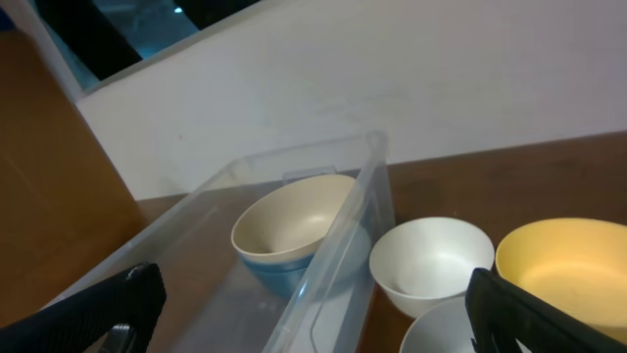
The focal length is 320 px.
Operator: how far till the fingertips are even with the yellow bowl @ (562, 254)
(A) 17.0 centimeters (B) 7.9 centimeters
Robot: A
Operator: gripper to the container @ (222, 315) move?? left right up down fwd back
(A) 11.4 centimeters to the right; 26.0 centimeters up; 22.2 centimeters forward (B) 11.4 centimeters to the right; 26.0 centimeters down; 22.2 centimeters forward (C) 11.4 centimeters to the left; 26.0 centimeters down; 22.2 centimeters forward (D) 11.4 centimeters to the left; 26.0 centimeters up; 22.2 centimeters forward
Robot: C
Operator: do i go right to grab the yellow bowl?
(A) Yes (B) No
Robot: A
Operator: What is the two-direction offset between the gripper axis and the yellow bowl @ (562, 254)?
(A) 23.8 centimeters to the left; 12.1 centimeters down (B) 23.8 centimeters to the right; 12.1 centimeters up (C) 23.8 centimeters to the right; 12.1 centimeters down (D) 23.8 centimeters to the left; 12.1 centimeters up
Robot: C
